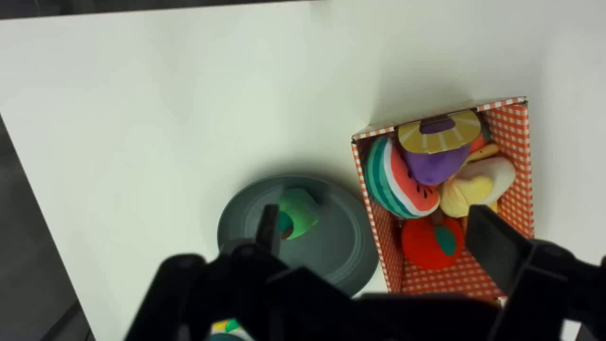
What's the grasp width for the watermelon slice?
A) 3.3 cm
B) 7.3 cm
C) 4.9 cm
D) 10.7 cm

C

